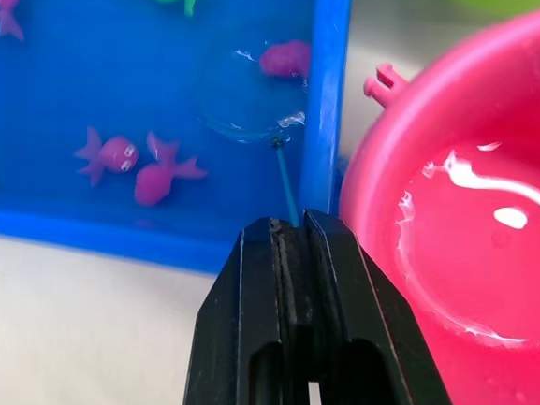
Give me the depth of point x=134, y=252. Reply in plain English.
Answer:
112 millimeters, roughly.
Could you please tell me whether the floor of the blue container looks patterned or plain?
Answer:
Plain, with no pattern
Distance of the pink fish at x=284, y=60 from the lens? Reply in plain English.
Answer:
170 millimeters from the camera.
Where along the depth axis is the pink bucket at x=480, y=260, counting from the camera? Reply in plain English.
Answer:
It's about 143 millimeters away.
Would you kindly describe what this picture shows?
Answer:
A black gripper holds a small blue hoop-shaped net over a blue tray with pink toy fish in it, next to a pink bucket holding some water.
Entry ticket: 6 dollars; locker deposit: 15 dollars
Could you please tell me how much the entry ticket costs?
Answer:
6 dollars
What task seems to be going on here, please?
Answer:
A gripper is using a small blue scoop net to catch toy fish from a blue tray of water.
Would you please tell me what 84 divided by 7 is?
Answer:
12
